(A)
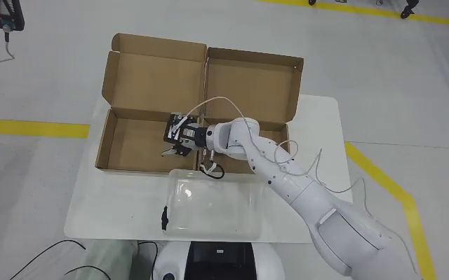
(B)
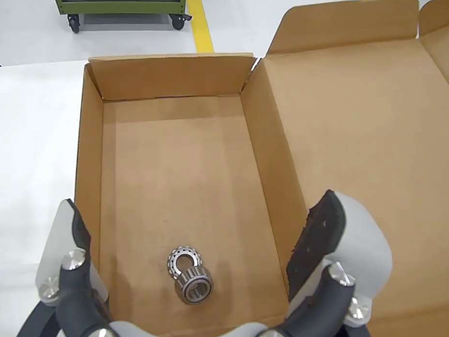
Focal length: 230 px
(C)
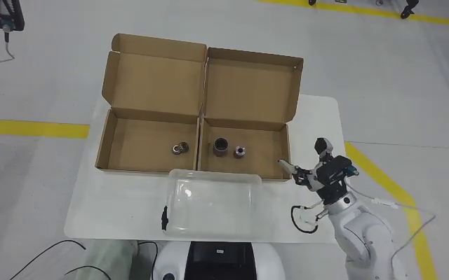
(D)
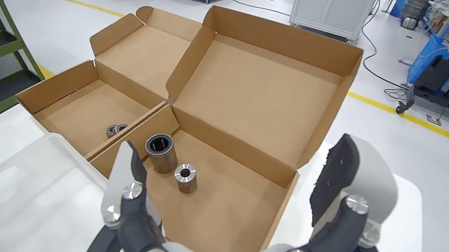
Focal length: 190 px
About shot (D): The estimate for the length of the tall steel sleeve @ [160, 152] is 8.2cm.
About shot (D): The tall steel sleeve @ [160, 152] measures 4.5cm across.
